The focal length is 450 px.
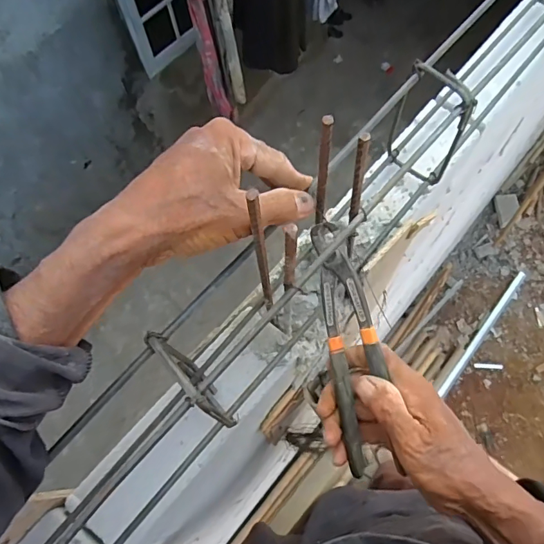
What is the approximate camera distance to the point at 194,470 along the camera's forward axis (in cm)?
40.4

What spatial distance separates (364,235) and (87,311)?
0.290m

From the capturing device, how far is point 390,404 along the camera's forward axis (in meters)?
0.341

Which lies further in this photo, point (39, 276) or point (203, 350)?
point (203, 350)

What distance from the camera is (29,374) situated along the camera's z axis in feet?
0.803

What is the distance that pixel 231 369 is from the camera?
17.34 inches

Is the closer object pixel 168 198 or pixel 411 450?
pixel 168 198

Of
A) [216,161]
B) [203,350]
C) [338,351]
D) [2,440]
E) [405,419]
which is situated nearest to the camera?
[2,440]

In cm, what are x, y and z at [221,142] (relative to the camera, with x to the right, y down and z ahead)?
(-3.1, -8.3, 30.3)

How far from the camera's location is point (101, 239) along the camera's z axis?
266 millimetres

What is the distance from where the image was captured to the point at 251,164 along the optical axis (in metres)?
0.325

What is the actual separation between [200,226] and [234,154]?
57 mm

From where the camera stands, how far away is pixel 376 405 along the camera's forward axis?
1.131ft

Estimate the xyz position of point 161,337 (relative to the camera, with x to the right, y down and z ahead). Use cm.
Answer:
(-7.7, 4.8, 32.7)

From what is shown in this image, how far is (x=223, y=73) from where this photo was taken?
8.066 ft

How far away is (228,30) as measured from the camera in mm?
2276

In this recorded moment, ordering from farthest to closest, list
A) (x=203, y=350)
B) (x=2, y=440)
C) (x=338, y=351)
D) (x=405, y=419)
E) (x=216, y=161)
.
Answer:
(x=203, y=350) > (x=338, y=351) > (x=405, y=419) > (x=216, y=161) > (x=2, y=440)

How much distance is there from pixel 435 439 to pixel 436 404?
0.027 m

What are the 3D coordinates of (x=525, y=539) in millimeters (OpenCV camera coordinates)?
(190, 201, 307)

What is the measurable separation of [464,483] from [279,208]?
0.796 ft

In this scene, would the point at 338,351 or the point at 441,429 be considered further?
the point at 338,351

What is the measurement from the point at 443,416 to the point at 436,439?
0.020m

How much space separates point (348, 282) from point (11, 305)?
233 mm
